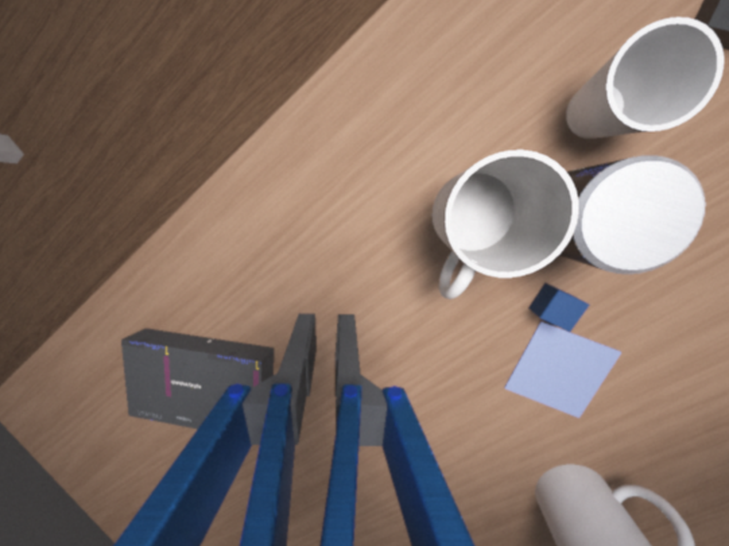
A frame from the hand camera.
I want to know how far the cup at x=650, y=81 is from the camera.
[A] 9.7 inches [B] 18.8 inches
A
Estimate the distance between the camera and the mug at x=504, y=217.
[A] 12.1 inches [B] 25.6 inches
A
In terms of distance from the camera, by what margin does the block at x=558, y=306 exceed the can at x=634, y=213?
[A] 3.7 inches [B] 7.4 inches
A
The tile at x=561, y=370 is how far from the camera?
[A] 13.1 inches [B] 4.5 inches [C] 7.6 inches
A
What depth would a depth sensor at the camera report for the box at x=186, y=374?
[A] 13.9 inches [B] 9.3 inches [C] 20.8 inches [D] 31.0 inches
A
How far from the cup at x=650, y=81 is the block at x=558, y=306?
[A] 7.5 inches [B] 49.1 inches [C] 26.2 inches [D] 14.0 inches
A
